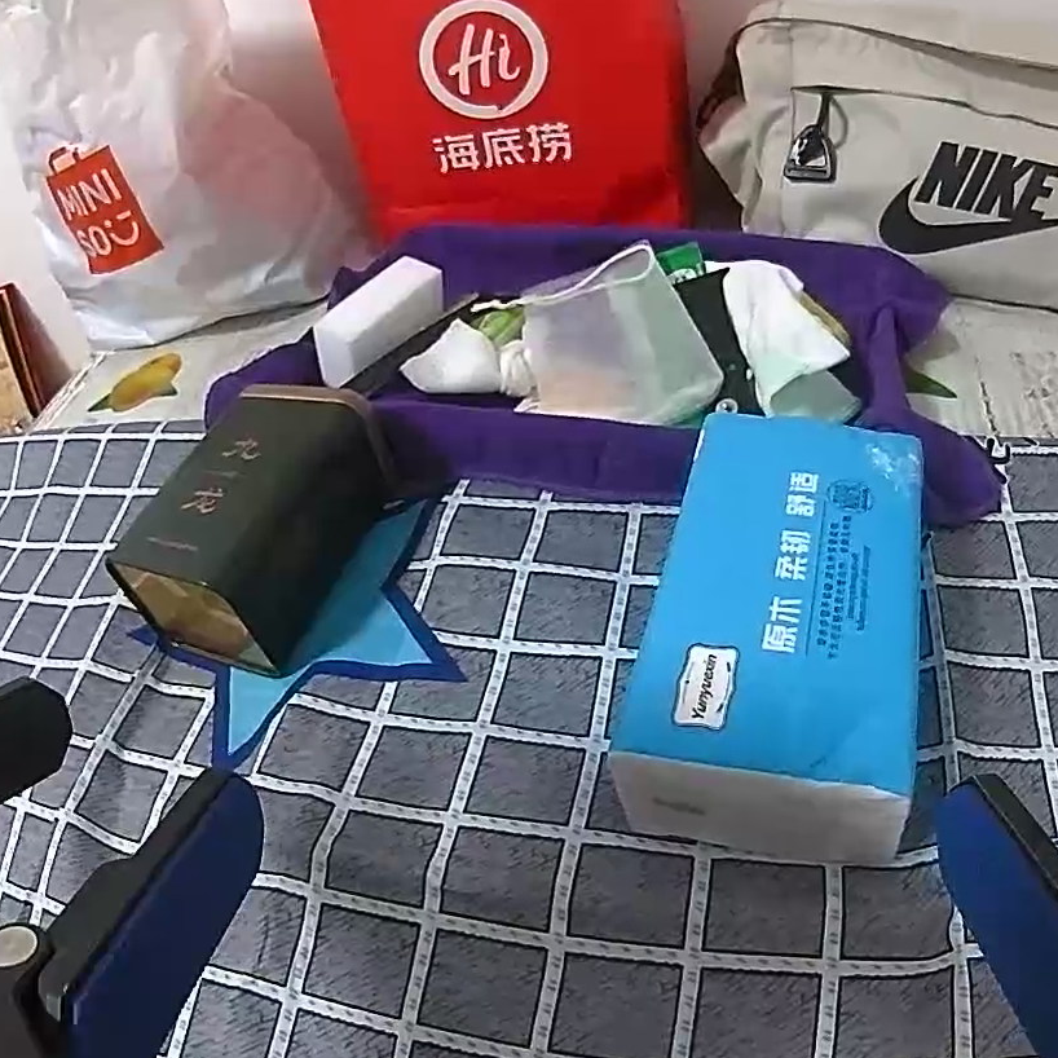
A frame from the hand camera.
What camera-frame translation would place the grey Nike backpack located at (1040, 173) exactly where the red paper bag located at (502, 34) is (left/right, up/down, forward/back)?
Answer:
331 mm to the left; 92 mm up; 25 mm forward
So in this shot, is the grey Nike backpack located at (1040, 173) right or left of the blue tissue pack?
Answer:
right
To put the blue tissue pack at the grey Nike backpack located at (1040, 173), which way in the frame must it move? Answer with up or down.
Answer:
up
